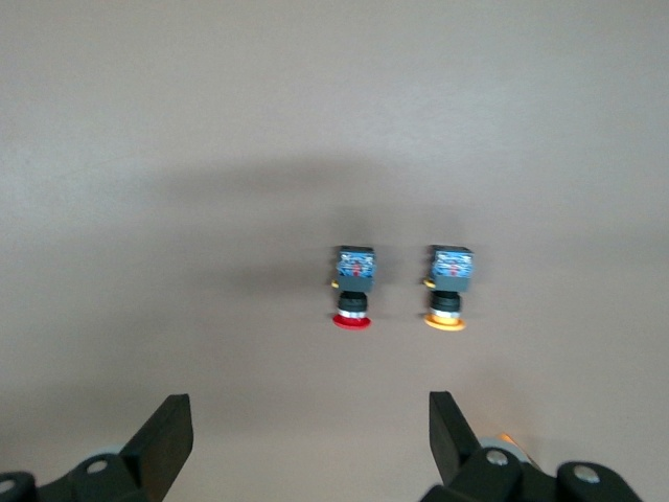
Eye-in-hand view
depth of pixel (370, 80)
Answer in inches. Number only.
14.2
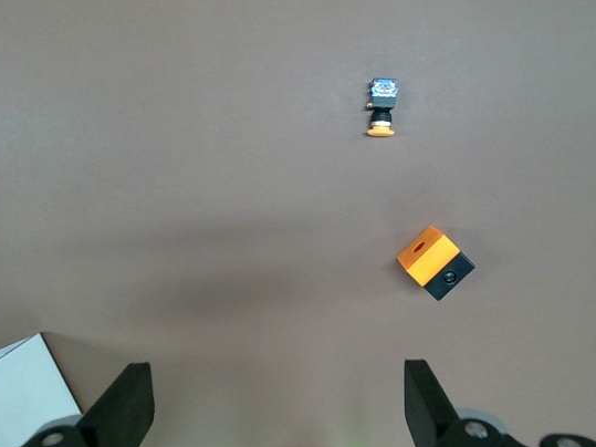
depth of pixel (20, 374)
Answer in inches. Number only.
24.8
